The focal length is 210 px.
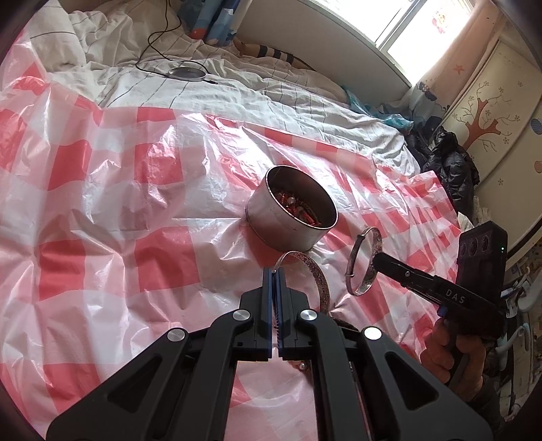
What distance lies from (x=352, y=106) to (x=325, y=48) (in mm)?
360

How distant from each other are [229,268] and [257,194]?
3.44 inches

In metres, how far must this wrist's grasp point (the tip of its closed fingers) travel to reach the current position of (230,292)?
0.061

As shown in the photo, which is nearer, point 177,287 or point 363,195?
point 177,287

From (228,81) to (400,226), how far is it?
22.24 inches

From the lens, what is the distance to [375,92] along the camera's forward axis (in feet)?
3.342

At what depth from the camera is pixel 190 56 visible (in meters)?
0.492

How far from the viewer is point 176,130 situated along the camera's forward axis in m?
0.237

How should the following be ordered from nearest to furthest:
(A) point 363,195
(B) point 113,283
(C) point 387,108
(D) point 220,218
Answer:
(B) point 113,283 < (D) point 220,218 < (A) point 363,195 < (C) point 387,108

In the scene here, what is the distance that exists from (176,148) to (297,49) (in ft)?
3.214

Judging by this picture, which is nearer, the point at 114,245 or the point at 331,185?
the point at 114,245

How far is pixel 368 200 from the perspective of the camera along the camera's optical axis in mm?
396

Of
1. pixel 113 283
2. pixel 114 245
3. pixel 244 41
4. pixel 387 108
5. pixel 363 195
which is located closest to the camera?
pixel 113 283

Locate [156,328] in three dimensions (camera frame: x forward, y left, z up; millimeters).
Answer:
(126, 85, -81)

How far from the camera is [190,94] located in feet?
1.117

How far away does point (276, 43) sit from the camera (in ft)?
2.414

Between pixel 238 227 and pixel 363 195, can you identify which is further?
pixel 363 195

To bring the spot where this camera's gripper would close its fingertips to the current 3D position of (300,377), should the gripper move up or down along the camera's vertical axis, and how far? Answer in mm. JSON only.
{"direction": "down", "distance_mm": 105}

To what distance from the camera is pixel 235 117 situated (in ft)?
1.150

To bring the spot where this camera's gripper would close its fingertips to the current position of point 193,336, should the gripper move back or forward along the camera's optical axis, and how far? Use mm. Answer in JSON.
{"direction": "back", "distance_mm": 60}

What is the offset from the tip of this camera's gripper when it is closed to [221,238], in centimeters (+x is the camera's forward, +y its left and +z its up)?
(6.7, 4.6, 1.8)

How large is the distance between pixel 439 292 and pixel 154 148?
0.320 metres

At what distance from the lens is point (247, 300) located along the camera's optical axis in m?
0.093

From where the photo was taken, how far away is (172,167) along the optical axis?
0.688 ft

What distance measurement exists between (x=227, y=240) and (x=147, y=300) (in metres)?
0.095

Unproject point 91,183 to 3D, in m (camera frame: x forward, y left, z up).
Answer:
(0.142, 0.168, 0.036)

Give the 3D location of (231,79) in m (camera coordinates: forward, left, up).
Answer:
(0.498, 0.108, 0.408)
